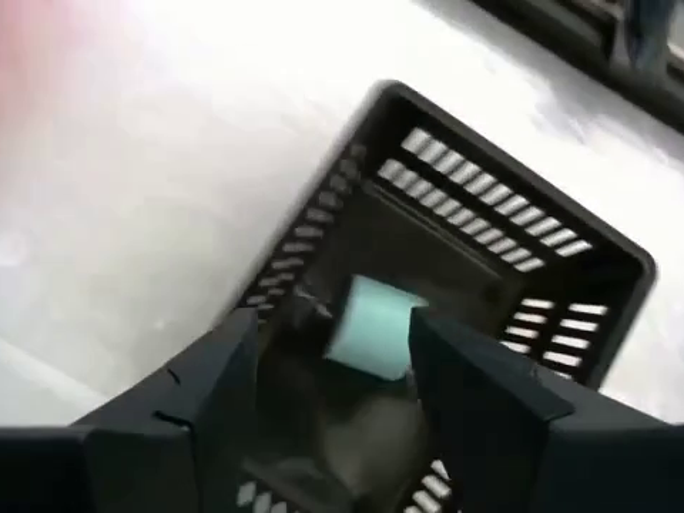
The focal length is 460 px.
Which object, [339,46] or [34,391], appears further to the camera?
[339,46]

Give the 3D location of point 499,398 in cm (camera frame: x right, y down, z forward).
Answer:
(2.4, 2.2, 7.3)

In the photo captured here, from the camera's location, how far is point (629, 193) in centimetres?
22.8

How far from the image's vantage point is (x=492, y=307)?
0.676ft

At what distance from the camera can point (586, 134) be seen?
8.96 inches

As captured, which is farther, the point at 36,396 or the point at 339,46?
the point at 339,46

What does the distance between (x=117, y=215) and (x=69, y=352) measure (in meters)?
0.058

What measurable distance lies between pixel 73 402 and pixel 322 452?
0.101 metres

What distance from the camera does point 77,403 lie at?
6.83 inches

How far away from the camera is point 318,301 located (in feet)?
0.635

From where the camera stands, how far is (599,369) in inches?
6.17

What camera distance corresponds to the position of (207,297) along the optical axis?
0.188 m

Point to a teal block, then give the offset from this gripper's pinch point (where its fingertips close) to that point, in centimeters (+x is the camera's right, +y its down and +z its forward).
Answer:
[374, 327], offset (1.1, 0.8, 6.3)

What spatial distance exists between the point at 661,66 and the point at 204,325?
0.231m

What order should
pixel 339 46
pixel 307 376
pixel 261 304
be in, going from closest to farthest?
pixel 261 304 < pixel 307 376 < pixel 339 46

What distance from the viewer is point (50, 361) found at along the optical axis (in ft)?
0.569

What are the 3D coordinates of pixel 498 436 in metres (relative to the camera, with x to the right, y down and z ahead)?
(0.024, 0.028, 0.074)

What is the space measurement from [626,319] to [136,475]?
0.165 m
